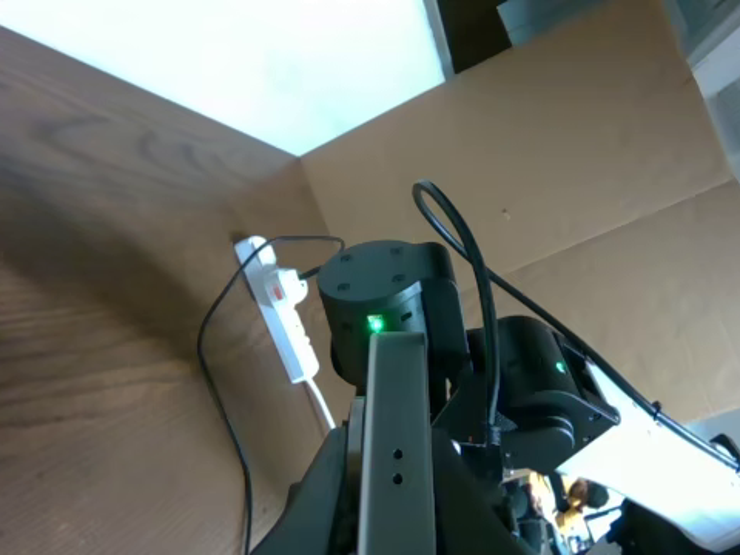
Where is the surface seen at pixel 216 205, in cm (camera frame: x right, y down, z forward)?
(-21.1, -9.9, 70.8)

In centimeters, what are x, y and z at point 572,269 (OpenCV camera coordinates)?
(40.2, -1.7, 96.7)

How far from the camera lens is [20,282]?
38.0cm

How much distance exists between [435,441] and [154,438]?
0.416 m

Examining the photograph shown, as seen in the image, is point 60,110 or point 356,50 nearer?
point 60,110

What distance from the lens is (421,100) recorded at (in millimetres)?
1041

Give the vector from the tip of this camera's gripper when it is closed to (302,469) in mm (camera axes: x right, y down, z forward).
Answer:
(-88, 206, 536)

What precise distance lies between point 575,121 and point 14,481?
98.2 centimetres

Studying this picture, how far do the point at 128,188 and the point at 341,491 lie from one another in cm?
54.9

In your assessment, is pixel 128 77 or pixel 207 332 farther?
pixel 128 77

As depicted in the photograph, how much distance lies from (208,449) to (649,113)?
36.75 inches

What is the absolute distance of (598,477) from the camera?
0.302 m

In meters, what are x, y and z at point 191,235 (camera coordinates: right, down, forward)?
(-0.214, -0.051, 0.620)

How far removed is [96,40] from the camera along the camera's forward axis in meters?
0.538

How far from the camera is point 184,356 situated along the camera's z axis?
51.4 cm

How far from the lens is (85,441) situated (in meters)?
0.374

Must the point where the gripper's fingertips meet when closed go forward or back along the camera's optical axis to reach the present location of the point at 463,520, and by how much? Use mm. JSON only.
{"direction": "back", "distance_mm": 34}

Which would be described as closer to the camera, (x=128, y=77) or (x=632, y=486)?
(x=632, y=486)

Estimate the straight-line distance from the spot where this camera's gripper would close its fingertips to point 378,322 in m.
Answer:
0.145

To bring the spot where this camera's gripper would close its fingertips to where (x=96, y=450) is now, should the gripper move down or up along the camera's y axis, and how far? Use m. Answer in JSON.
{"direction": "down", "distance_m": 0.094}

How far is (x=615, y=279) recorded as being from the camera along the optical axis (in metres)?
0.945

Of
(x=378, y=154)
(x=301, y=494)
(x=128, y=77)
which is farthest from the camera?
(x=378, y=154)

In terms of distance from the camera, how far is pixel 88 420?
384 mm

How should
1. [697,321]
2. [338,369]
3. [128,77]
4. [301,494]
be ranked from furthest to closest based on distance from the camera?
[697,321]
[128,77]
[338,369]
[301,494]

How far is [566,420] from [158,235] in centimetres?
46.4

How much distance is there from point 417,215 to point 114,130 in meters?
0.621

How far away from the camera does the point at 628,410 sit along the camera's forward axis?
0.300 m
